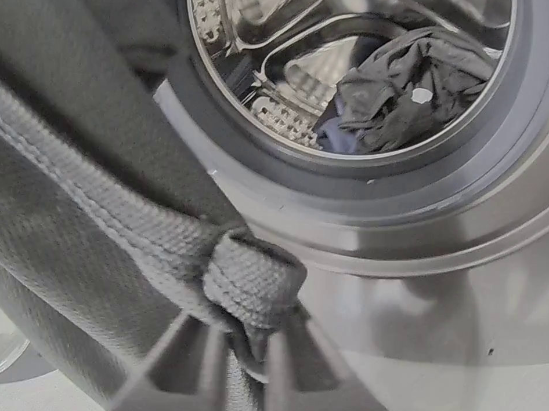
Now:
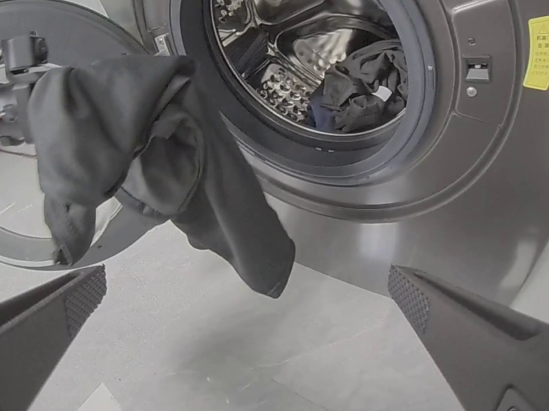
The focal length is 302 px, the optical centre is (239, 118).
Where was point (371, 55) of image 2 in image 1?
[399, 50]
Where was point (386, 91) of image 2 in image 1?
[425, 93]
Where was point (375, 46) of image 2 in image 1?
[399, 40]
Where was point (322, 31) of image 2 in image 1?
[318, 46]
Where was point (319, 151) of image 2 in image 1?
[358, 183]
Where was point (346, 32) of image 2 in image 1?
[350, 41]
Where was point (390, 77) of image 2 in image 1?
[426, 76]
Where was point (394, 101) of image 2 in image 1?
[436, 105]
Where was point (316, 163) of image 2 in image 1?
[365, 196]
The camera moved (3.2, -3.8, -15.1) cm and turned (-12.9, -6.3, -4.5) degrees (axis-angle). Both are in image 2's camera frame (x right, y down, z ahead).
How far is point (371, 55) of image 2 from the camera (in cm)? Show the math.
In image 1: (399, 50)
Lens distortion: too large to triangulate
Estimated depth ~ 43.0 cm
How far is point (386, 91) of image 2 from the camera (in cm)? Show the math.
In image 1: (425, 93)
Lens distortion: too large to triangulate
Estimated depth ~ 43.3 cm
